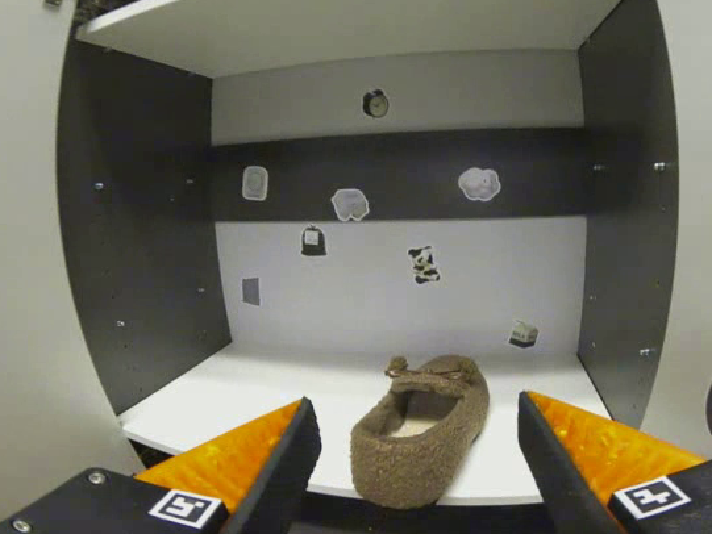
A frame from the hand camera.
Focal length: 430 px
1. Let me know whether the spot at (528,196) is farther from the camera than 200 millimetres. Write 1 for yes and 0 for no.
1
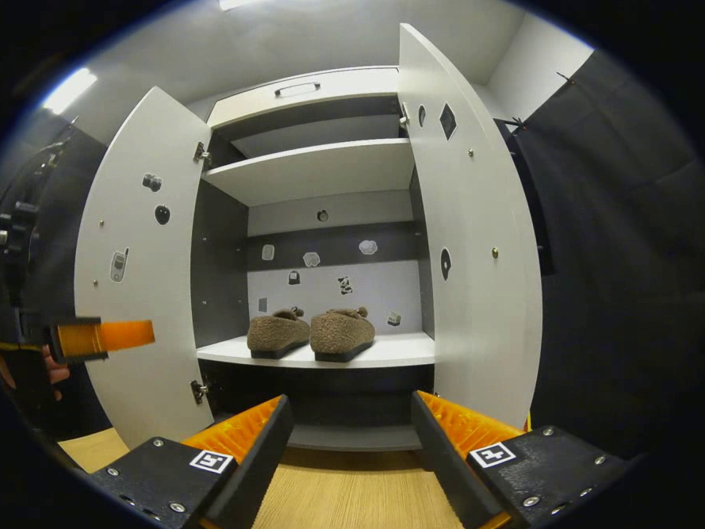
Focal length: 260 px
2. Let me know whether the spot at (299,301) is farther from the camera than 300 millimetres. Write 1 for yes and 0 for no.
1
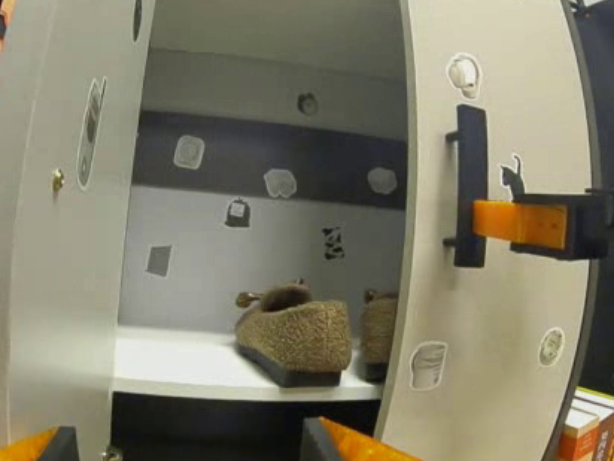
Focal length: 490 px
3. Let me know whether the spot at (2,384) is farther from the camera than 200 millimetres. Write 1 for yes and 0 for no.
0
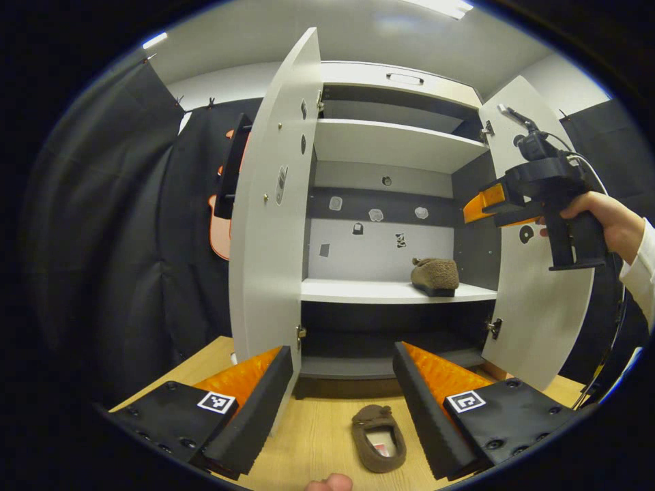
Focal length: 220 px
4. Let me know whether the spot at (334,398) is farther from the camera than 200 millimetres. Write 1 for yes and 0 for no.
1
